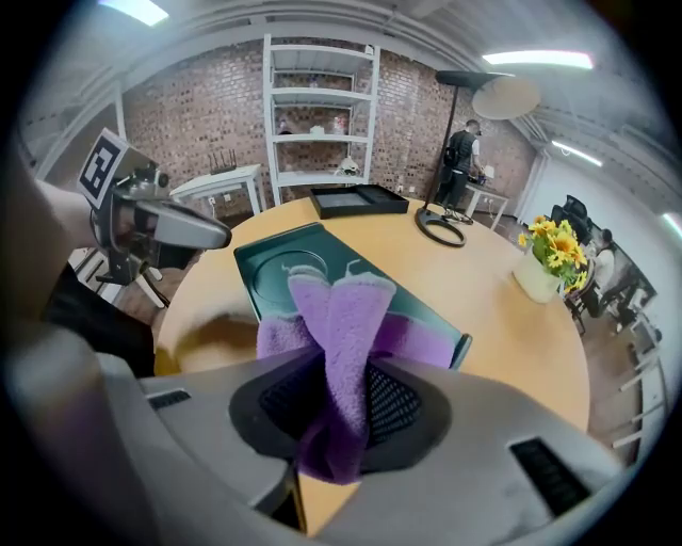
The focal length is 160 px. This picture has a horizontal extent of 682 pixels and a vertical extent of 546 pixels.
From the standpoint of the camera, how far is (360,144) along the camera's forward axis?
6.420 feet

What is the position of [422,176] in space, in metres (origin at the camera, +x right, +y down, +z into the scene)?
(1.400, -1.637, 2.432)

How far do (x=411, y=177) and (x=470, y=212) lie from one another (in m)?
1.120

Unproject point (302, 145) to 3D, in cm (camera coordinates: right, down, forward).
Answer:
(-53.3, -164.5, 179.6)

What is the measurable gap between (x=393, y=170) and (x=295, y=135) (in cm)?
170.8

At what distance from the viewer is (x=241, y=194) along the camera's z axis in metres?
1.935

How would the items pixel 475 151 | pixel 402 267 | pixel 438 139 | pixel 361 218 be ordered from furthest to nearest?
pixel 438 139, pixel 475 151, pixel 361 218, pixel 402 267

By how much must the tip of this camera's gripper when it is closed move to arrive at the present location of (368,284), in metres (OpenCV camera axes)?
(0.022, -0.045, -0.011)

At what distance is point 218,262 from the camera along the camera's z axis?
29.4 cm

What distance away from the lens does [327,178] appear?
157.1 cm

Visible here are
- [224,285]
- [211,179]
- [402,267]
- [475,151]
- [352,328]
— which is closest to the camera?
[352,328]

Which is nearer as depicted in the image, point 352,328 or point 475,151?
point 352,328

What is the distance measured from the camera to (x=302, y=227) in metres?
0.228

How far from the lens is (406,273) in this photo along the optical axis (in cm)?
29.2

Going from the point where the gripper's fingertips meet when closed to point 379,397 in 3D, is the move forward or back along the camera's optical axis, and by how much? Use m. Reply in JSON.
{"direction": "back", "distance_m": 0.029}

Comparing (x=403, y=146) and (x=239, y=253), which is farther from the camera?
(x=403, y=146)

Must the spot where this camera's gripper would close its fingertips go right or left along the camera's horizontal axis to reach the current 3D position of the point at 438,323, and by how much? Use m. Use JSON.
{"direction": "right", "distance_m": 0.099}

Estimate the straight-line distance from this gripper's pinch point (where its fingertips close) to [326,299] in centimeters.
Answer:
3.3

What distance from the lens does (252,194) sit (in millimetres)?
1274

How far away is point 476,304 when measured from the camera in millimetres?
241

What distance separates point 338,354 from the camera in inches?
3.19

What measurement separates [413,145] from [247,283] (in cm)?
301.8

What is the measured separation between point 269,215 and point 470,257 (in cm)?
58.7

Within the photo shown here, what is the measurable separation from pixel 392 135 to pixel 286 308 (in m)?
2.818

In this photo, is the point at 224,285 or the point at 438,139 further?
the point at 438,139

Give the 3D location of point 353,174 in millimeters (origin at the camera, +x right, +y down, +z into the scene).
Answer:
(122, -1079, 1667)

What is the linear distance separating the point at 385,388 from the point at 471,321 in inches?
9.24
